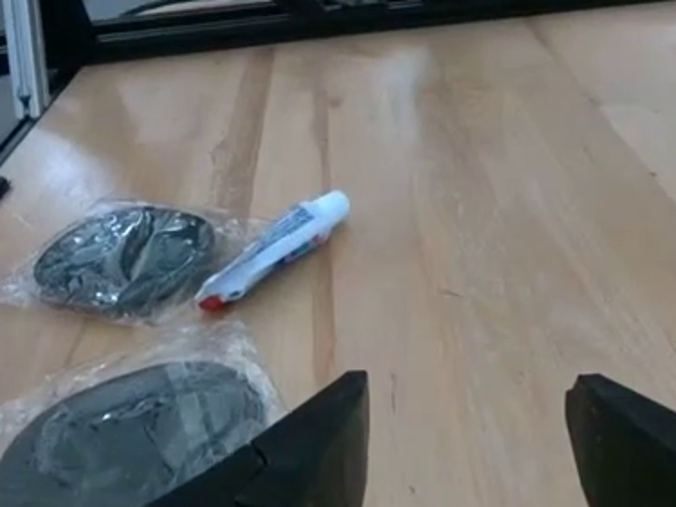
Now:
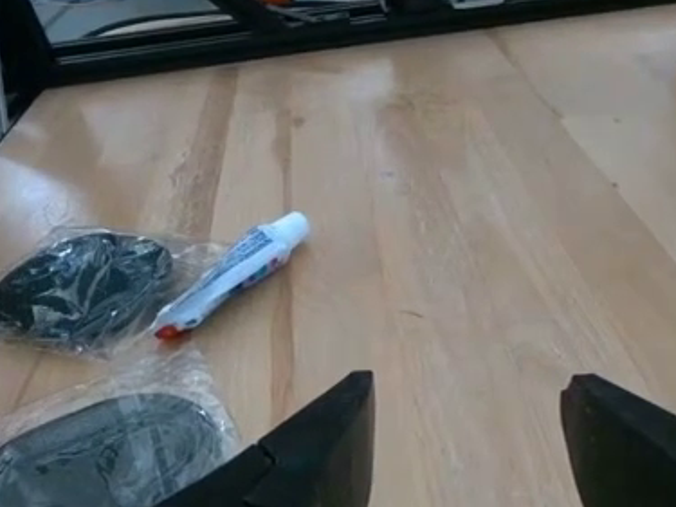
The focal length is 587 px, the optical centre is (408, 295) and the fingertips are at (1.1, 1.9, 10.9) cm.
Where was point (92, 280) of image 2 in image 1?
[136, 251]
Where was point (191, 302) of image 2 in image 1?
[235, 274]
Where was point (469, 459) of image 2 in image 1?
[510, 434]
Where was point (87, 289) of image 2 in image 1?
[131, 259]
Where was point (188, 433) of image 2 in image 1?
[234, 400]
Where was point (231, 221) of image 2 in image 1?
[271, 197]
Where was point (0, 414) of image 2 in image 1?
[52, 374]
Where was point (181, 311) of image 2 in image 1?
[224, 283]
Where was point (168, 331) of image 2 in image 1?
[212, 301]
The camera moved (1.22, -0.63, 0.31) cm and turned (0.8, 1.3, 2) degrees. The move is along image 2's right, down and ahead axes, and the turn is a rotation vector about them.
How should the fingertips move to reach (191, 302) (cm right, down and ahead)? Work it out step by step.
Same point in image 1: (235, 274)
Lens distortion: small
Corrected for the turn = (235, 274) rotated by (-0.8, -1.3, -2) degrees = (220, 288)
Parallax in x = 220 − 191 = 29 px
Pixels from centre = 220 − 408 = -188 px
Depth = (focal length × move right − pixels from centre × move ahead) ÷ parallax = (587 × 1.22 − (-188) × 0.31) ÷ 29 = (716.14 − (-58.28)) ÷ 29 = 774.42 ÷ 29 = 26.7 cm
Right of the camera = (x − centre x) × depth ÷ focal length = (191 − 408) × 26.7 ÷ 587 = -9.9 cm
Down from the camera = (y − centre y) × depth ÷ focal length = (302 − 295) × 26.7 ÷ 587 = 0.3 cm
Offset = (right, down, depth) − fingertips = (-9.9, 0.3, 26.7) − (1.1, 1.9, 10.9) = (-11.0, -1.6, 15.8) cm
Between the fingers? no
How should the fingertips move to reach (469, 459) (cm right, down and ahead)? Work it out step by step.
Same point in image 1: (510, 434)
Lens distortion: small
Corrected for the turn = (510, 434) rotated by (-0.8, -1.3, -2) degrees = (502, 439)
Parallax in x = 502 − 469 = 33 px
Pixels from centre = 502 − 408 = 94 px
Depth = (focal length × move right − pixels from centre × move ahead) ÷ parallax = (587 × 1.22 − 94 × 0.31) ÷ 33 = (716.14 − 29.14) ÷ 33 = 687 ÷ 33 = 20.8 cm
Right of the camera = (x − centre x) × depth ÷ focal length = (469 − 408) × 20.8 ÷ 587 = 2.2 cm
Down from the camera = (y − centre y) × depth ÷ focal length = (459 − 295) × 20.8 ÷ 587 = 5.8 cm
Offset = (right, down, depth) − fingertips = (2.2, 5.8, 20.8) − (1.1, 1.9, 10.9) = (1.1, 3.9, 9.9) cm
Between the fingers? no
